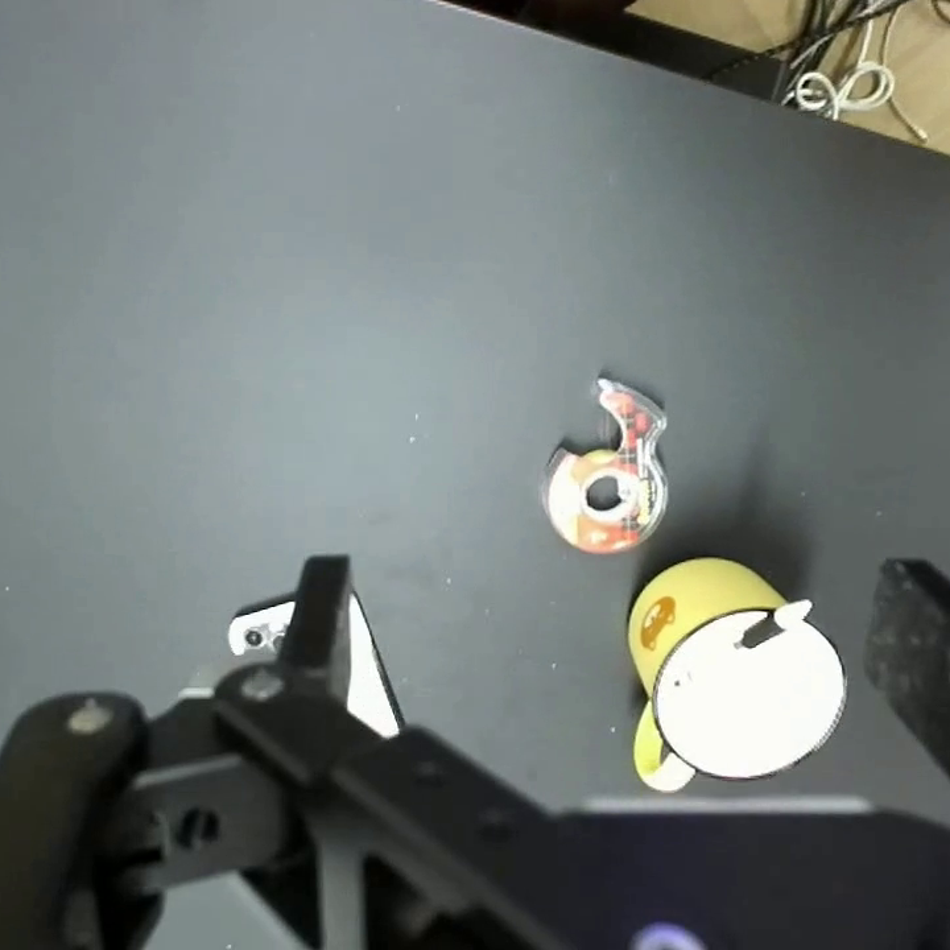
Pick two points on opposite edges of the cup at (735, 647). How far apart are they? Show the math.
Actual size ≈ 11.2 cm
Edge pixels: (732, 562), (742, 778)
Size in pixels = √((742 − 732)² + (778 − 562)²) = 216 px
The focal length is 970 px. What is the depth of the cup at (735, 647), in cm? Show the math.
Distance from the camera = focal length × actual size / size in pixels = 970 × 11.2 / 216 = 50.3 cm
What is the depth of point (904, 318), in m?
0.516
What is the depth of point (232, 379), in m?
0.512
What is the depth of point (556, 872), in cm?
7.7
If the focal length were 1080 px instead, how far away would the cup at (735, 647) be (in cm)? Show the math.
Distance from the camera = focal length × actual size / size in pixels = 1080 × 11.2 / 216 = 56.0 cm
